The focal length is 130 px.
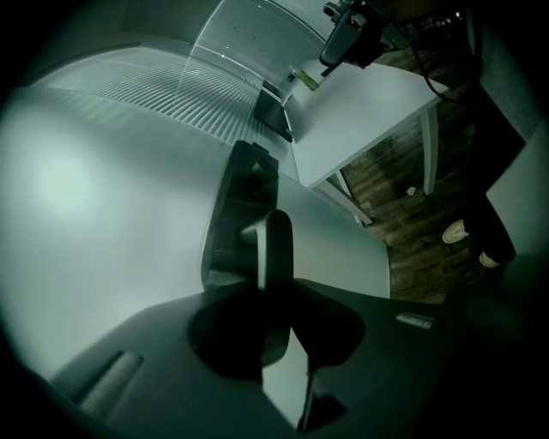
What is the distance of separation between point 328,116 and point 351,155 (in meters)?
0.28

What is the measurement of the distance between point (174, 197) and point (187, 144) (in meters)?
0.16

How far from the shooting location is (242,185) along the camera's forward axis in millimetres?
133

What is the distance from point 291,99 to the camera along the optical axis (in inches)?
33.75

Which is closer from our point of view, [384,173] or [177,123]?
[177,123]

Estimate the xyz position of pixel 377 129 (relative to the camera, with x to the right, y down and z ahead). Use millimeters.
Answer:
(299, -256, 274)

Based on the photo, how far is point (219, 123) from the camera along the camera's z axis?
37.2cm

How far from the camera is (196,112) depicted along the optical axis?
12.89 inches

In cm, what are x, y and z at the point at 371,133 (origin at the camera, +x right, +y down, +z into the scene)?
(28.8, -25.0, 28.8)

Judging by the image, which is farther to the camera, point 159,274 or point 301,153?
point 301,153

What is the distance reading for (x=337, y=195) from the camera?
0.56 m

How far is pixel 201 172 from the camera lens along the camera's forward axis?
0.25 metres

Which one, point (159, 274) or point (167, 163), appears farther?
point (167, 163)

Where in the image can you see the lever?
(277,249)

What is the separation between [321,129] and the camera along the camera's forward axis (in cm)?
47.3

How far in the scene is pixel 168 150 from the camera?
0.721 ft

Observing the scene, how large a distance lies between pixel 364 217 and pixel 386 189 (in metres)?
0.34

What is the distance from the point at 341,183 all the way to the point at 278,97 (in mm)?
1164
